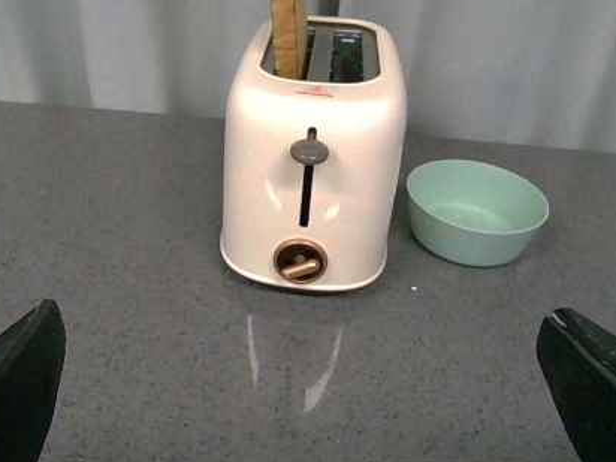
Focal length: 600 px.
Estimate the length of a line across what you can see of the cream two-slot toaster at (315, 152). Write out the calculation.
True size ≈ 11.9 cm
Opposite edges: (226, 142), (399, 162)
Size in the image = sqrt((399 - 226)^2 + (162 - 142)^2) = 174 px
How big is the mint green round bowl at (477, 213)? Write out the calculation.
True size ≈ 11.4 cm
Opposite edges: (410, 213), (547, 213)
Size in the image = 547 - 410 = 137 px
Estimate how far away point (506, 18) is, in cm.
62.7
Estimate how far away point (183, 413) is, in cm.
36.9
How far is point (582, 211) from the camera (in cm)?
58.3
